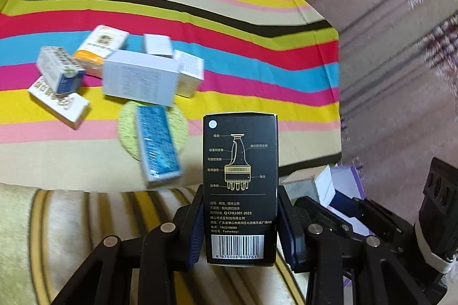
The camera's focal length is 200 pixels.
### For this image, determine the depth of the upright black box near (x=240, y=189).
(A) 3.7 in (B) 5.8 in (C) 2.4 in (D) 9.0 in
A

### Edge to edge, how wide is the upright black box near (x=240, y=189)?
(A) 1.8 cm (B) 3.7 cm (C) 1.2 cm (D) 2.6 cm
B

